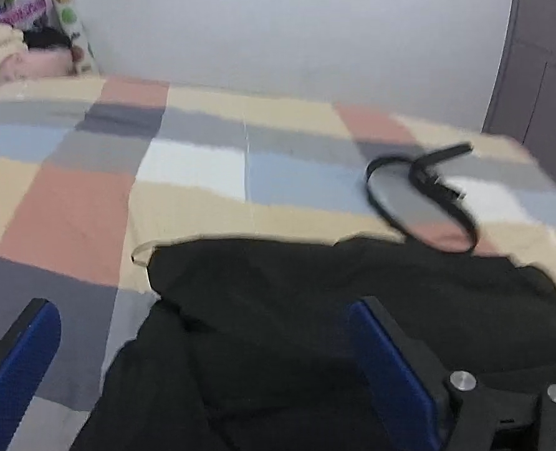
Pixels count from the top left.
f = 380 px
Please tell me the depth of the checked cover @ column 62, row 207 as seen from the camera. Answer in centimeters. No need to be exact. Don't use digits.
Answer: Forty-three centimetres
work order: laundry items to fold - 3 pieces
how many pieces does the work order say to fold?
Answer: it says to fold 3 pieces.
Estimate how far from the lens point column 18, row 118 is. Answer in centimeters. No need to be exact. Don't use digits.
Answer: Sixty-four centimetres
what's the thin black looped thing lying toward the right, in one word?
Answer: strap
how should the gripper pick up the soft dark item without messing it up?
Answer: pinch it gently by an edge and lift slowly so it doesn't bunch up.
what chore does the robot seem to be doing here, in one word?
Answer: folding
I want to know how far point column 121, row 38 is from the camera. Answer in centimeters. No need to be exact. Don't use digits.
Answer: One hundred sixty-four centimetres
